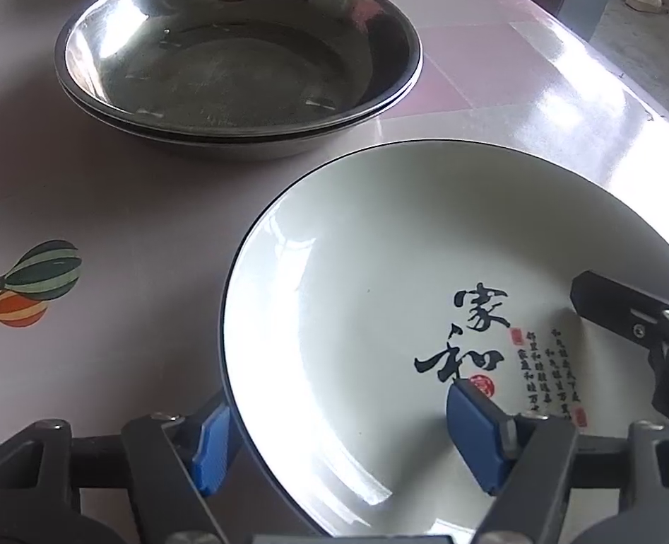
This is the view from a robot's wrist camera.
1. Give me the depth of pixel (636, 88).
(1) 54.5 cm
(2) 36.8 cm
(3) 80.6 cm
(2)
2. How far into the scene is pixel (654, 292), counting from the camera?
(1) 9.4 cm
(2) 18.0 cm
(2)
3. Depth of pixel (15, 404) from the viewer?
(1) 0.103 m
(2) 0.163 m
(2)
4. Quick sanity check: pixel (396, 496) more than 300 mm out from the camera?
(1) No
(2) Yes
(1)
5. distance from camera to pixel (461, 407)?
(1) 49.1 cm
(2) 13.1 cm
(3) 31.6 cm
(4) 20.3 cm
(2)
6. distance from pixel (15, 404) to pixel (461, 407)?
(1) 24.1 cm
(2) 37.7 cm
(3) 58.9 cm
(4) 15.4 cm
(4)
